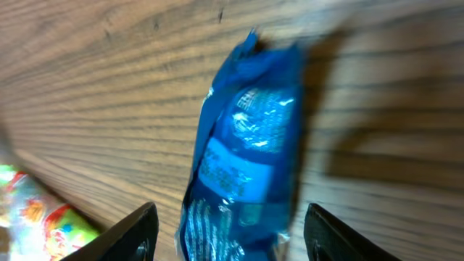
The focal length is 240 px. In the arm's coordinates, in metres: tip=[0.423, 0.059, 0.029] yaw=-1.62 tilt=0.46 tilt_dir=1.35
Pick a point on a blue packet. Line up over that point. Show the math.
Blue packet: at (246, 159)
Spot straight below the gripper: (231, 212)
Gap right in the image ≈ 0.005 m
Gap up in the image ≈ 0.023 m
Image right, in the arm's axes = (cos(yaw), sin(yaw)) = (cos(-1.62), sin(-1.62)) = (-0.049, -0.999)
Image up, in the arm's axes = (-sin(yaw), cos(yaw)) = (0.999, -0.049)
Move = gap right * image right + gap up * image up = 0.005 * (-0.049, -0.999) + 0.023 * (0.999, -0.049) = (0.023, -0.006) m
New position = tip + move = (0.423, 0.059) + (0.023, -0.006) = (0.446, 0.053) m
Length of the move = sqrt(0.023^2 + (-0.006)^2) = 0.024 m
Lined up already (within 0.02 m)? 0.024 >= 0.02, so no
